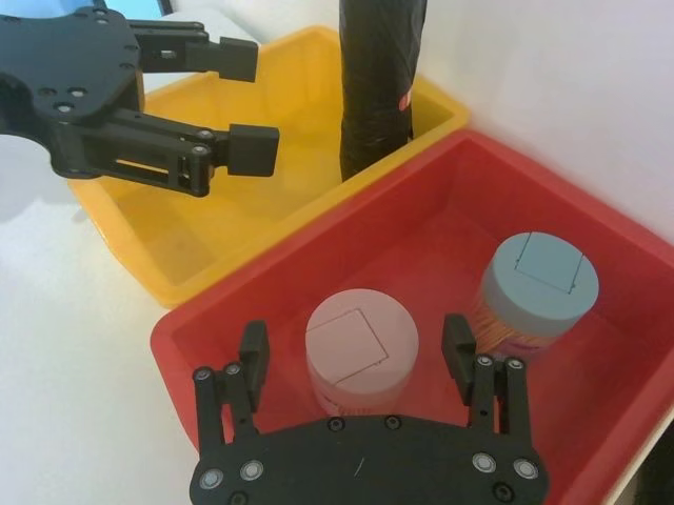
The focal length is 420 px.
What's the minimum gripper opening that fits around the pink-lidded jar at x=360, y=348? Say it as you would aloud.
Five centimetres

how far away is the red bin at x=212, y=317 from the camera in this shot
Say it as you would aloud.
Twenty-one centimetres

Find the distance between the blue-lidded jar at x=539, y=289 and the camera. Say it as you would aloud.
Nineteen centimetres

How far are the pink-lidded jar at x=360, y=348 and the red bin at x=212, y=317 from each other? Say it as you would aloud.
Eight centimetres

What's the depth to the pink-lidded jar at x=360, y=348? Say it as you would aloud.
Eighteen centimetres

